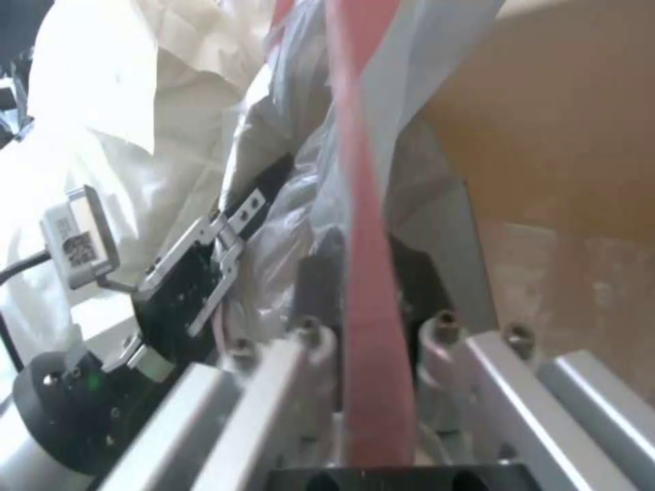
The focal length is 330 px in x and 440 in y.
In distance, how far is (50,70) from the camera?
0.422 meters

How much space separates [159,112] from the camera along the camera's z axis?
45.0cm

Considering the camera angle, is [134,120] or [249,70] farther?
[249,70]

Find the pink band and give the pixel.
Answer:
[369, 204]

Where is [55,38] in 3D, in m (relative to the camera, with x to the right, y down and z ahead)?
(-0.338, -0.194, 0.408)

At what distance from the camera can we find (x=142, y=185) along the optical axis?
17.96 inches

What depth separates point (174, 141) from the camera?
47.3 cm

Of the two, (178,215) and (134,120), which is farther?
(178,215)

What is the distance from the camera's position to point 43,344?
410 millimetres

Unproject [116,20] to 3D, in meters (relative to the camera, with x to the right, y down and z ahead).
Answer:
(-0.235, -0.188, 0.365)

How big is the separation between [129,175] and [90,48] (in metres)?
0.120

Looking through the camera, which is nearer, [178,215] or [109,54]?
[109,54]

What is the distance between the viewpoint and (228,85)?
48.2 cm

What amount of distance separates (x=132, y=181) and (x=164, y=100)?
0.094 metres

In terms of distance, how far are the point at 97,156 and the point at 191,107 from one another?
5.13 inches

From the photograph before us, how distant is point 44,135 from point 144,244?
0.175m

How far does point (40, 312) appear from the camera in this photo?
0.408 m

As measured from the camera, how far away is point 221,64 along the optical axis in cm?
45.5
